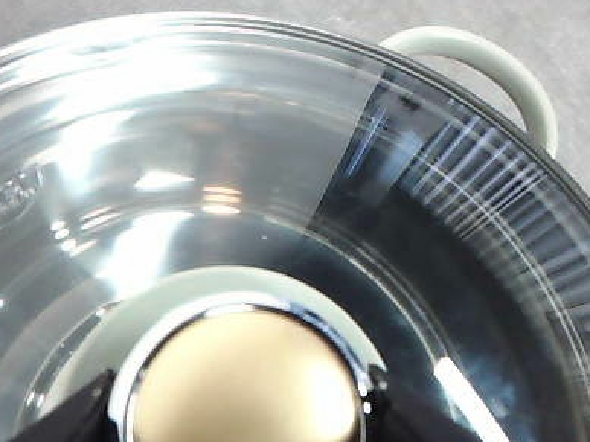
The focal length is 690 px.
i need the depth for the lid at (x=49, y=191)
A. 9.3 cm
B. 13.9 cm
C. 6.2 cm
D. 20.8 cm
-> D. 20.8 cm
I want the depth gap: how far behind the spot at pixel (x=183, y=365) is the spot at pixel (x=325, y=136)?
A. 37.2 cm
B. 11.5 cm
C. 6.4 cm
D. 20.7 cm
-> B. 11.5 cm
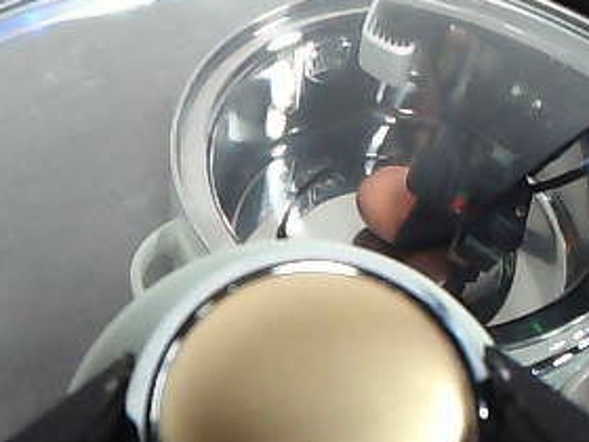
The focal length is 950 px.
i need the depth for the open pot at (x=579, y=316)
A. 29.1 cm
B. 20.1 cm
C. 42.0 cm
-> C. 42.0 cm
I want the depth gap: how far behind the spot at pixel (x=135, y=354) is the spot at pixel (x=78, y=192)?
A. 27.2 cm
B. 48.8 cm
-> B. 48.8 cm
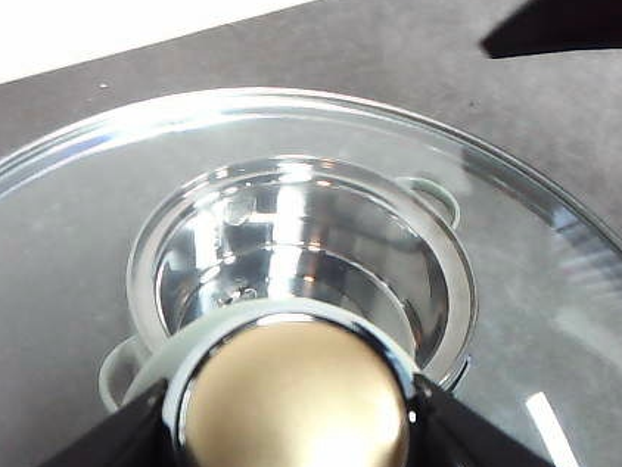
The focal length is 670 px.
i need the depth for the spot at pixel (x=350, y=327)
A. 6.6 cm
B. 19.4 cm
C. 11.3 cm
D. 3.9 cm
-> C. 11.3 cm
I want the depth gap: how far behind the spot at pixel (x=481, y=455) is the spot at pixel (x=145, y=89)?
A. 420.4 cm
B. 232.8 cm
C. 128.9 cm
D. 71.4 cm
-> D. 71.4 cm
